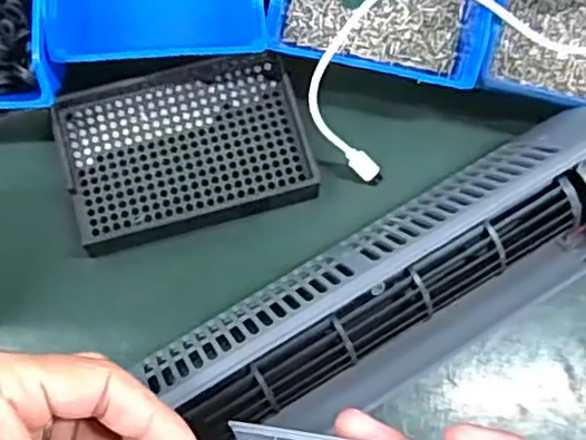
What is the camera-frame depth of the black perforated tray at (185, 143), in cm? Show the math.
Opposite edges: (65, 181), (300, 117)
True size across the view ≈ 13.8 cm
Apparent size = √((300 - 65)² + (181 - 117)²) = 244 px
Focal length ≈ 690 px
Distance = focal length × true size / apparent size = 690 × 13.8 / 244 = 39.0 cm
